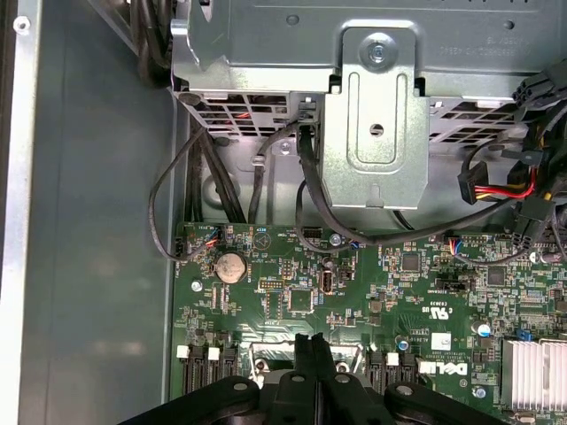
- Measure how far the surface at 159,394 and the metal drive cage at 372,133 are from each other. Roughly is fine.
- approx 21 cm
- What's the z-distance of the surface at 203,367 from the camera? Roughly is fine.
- I'd estimate 24 cm.
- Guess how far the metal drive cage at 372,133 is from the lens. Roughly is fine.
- The camera is 16 cm from the metal drive cage at 372,133.
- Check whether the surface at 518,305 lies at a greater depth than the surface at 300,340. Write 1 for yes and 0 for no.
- 1
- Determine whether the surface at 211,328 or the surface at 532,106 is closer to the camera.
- The surface at 532,106 is closer.
